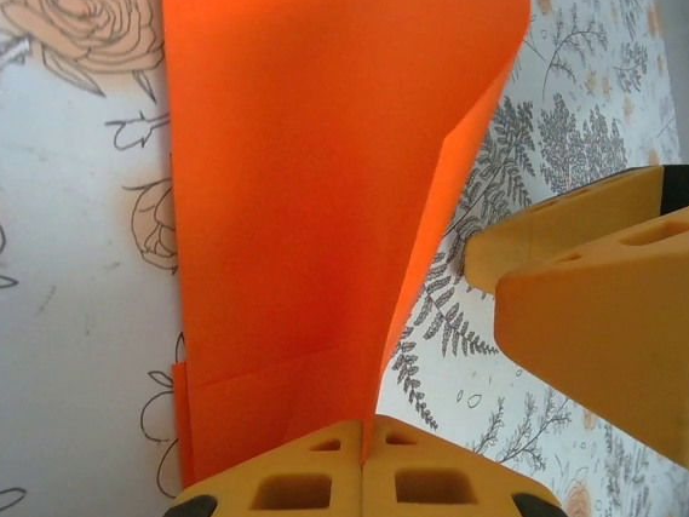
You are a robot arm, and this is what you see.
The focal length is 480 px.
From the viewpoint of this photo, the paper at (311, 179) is 103 millimetres away.
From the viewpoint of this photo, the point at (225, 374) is 91 millimetres away.
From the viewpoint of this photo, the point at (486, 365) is 163 millimetres away.
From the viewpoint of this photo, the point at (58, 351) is 74 millimetres away.
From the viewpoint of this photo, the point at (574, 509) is 209 millimetres away.
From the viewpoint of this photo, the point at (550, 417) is 197 millimetres away.
